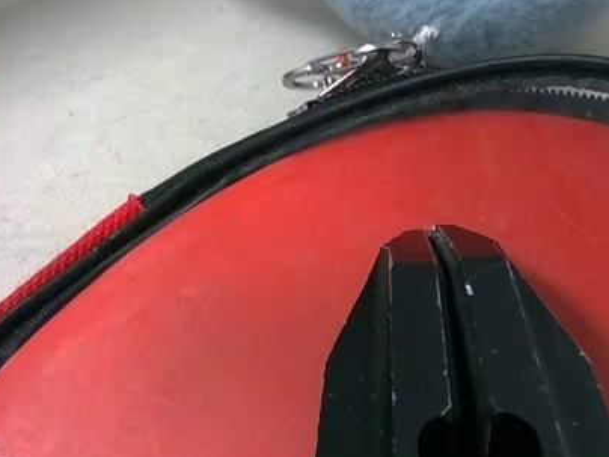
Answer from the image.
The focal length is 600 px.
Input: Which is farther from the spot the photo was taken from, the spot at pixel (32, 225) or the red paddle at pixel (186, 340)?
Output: The spot at pixel (32, 225)
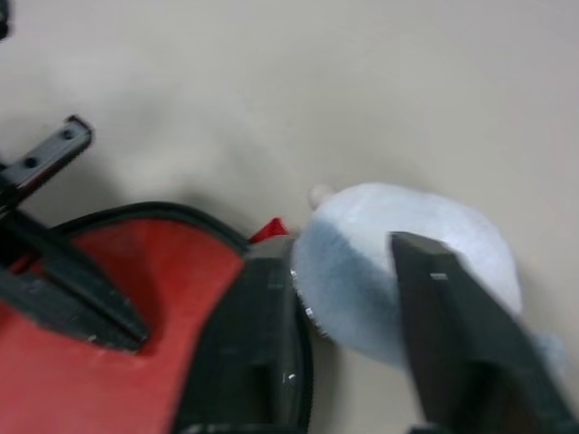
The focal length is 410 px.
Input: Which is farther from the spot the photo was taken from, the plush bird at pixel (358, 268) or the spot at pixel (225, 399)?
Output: The plush bird at pixel (358, 268)
